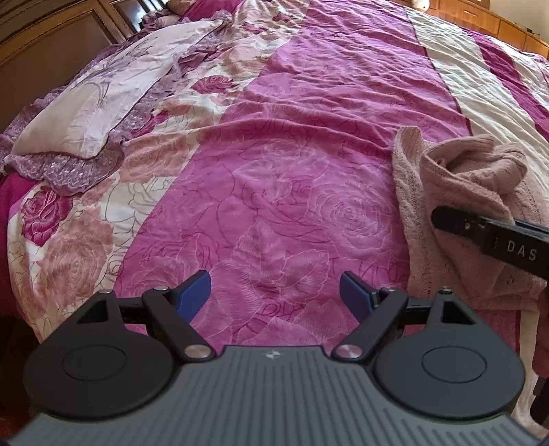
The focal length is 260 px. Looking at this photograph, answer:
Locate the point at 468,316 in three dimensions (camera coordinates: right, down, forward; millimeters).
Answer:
(69, 36, 67)

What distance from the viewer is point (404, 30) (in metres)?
0.666

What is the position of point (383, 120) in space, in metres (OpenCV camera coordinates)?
(0.168, -0.147, 0.356)

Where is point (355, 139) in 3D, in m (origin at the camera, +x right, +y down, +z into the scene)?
(0.108, -0.102, 0.322)

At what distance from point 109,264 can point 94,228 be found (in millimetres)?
61

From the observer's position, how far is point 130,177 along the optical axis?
0.307 m

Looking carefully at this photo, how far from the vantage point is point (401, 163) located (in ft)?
0.888

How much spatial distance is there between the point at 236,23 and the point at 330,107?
24.94 inches

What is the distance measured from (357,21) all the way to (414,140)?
2.442ft

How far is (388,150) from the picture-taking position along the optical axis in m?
0.311

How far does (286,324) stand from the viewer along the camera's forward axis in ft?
0.634

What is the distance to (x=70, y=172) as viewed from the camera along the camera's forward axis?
0.306 m

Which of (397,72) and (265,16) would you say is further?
(265,16)

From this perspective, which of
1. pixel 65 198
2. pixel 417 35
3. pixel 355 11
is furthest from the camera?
pixel 355 11

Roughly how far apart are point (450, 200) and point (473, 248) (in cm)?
4.3

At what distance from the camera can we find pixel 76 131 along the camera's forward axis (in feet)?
1.090

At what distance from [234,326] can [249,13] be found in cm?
101.0

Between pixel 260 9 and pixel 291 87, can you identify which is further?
pixel 260 9

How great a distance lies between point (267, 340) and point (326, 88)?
0.425m

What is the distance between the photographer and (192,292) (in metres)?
0.115

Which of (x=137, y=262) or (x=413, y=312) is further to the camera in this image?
(x=137, y=262)

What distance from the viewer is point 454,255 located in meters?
0.175

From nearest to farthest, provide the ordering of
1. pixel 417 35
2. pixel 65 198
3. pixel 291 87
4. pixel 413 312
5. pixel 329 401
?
pixel 329 401 → pixel 413 312 → pixel 65 198 → pixel 291 87 → pixel 417 35
